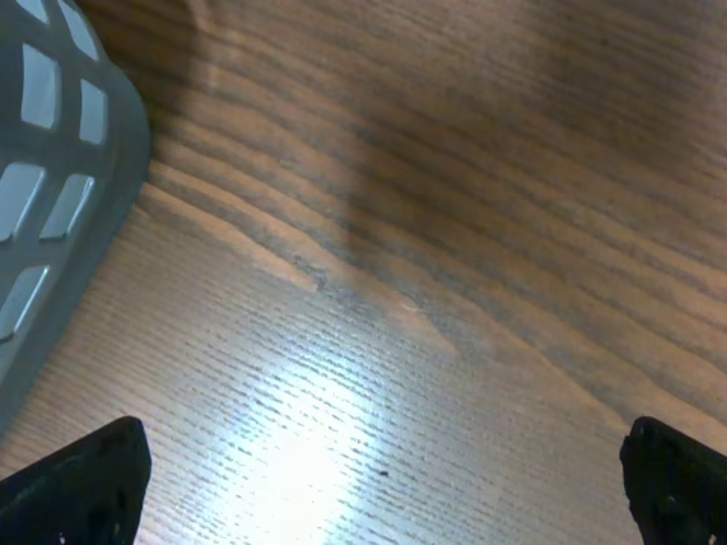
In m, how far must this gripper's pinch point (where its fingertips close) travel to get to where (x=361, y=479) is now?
0.113

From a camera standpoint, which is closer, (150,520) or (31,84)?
(31,84)

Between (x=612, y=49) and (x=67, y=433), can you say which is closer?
(x=612, y=49)

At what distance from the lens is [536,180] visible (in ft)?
0.597

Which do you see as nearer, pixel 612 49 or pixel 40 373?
pixel 612 49

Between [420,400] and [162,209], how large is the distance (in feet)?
0.420

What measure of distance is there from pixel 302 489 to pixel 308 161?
13.2cm

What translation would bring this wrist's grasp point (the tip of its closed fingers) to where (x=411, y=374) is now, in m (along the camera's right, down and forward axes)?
(0.016, 0.006, 0.097)

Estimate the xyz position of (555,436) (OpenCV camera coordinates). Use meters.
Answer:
(0.074, 0.063, 0.186)

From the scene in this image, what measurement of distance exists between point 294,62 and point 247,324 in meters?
0.104

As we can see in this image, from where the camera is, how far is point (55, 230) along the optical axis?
14.7 centimetres

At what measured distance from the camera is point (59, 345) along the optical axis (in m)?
0.210

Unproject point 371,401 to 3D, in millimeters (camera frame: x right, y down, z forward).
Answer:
(3, 51, 195)

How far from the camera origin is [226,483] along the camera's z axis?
0.204m

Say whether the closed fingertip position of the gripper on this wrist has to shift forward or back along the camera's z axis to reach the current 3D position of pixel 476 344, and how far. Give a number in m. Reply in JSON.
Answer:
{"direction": "forward", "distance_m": 0.093}

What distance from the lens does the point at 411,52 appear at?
0.607ft

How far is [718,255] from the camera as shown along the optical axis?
175 millimetres

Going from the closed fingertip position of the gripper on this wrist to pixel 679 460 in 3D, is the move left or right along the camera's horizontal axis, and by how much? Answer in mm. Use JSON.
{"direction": "right", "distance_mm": 48}

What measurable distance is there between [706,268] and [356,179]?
135 millimetres

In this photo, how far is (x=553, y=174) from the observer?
7.13 inches

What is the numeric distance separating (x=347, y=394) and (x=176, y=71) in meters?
0.145

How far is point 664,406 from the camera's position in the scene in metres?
0.181

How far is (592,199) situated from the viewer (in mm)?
180

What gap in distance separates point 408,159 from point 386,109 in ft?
0.068

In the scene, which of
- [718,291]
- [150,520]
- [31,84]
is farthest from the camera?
[150,520]

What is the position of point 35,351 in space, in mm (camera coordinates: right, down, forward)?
(-123, 30, 188)

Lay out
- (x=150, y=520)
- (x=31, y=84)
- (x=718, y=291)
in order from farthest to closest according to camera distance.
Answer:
(x=150, y=520)
(x=718, y=291)
(x=31, y=84)
